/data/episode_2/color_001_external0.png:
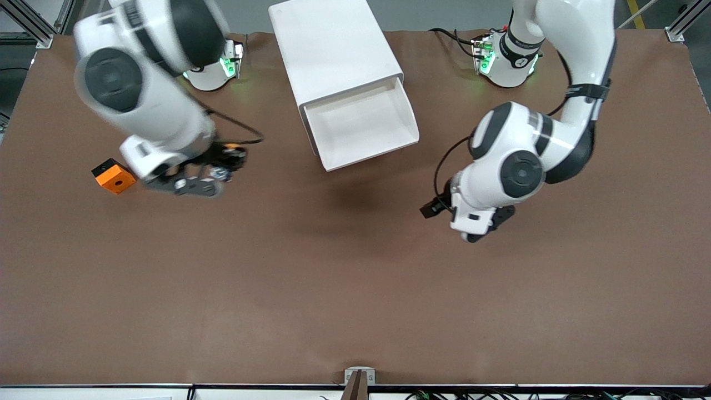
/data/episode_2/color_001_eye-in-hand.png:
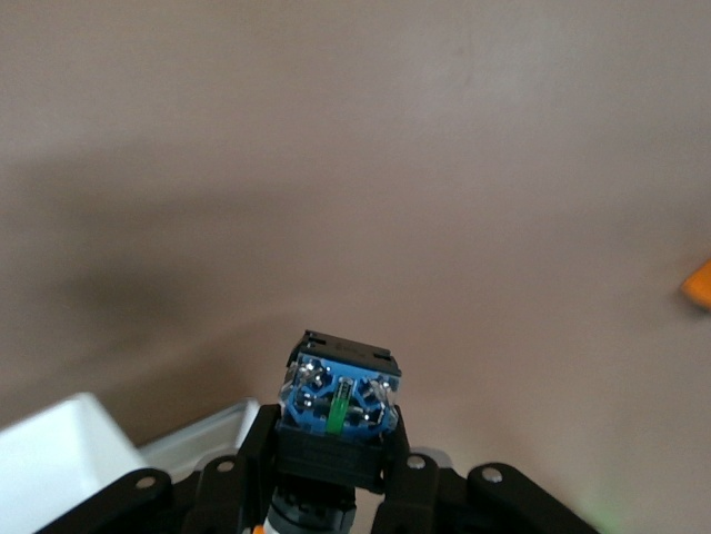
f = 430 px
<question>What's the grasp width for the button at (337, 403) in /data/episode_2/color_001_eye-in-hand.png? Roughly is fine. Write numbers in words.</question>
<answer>Thirty-four millimetres</answer>
